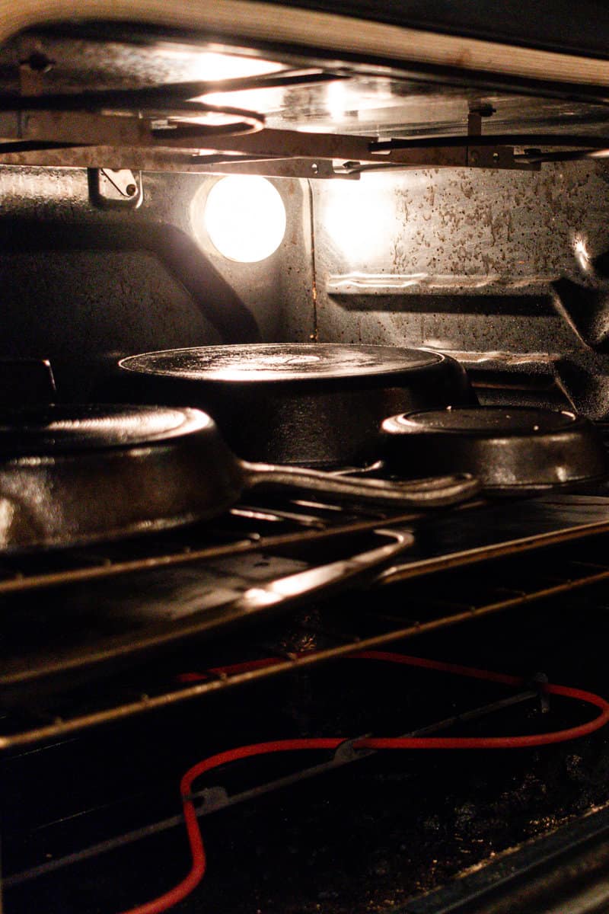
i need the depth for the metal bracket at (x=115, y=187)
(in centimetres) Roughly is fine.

Around 132 centimetres.

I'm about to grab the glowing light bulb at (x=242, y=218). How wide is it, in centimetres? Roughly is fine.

Looks like 7 centimetres.

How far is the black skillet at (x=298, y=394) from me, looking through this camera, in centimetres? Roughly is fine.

It's about 110 centimetres away.

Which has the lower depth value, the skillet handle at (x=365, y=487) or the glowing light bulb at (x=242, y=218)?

The skillet handle is the nearer one.

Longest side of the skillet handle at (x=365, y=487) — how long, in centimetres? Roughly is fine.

My estimate is 12 centimetres.

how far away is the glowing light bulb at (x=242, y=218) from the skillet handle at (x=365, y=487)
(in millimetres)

That's roughly 578 millimetres.

